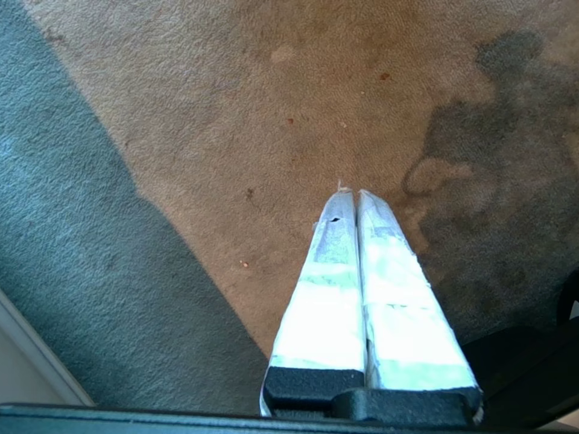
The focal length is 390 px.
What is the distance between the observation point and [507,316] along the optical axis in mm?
508

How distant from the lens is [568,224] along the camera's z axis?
472 millimetres

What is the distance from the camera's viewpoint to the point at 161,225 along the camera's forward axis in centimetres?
53.2

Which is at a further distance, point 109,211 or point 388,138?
point 109,211

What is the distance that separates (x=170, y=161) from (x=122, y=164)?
6.5cm

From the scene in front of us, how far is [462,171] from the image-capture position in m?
0.47

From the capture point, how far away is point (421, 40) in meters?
0.44

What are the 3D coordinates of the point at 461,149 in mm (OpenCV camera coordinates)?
(211, -83, 466)

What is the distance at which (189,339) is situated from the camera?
0.57 m

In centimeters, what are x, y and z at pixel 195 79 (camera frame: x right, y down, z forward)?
(-11.2, -16.6, 48.2)

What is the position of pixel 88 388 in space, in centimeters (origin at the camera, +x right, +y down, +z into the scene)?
(-30.3, 26.1, 60.7)

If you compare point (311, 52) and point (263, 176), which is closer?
point (311, 52)

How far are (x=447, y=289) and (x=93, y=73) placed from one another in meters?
0.53

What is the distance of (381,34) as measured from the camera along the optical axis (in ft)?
1.47

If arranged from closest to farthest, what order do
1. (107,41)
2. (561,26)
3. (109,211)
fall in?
(561,26) < (107,41) < (109,211)

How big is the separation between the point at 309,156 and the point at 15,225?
1.348 feet

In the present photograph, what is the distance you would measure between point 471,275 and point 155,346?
17.98 inches

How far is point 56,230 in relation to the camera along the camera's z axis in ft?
1.80

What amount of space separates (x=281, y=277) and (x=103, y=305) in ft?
0.86

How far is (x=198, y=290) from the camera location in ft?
1.80

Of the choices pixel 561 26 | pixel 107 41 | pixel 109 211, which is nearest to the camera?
pixel 561 26

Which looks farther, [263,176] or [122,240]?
[122,240]

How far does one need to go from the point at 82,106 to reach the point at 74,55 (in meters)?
0.06
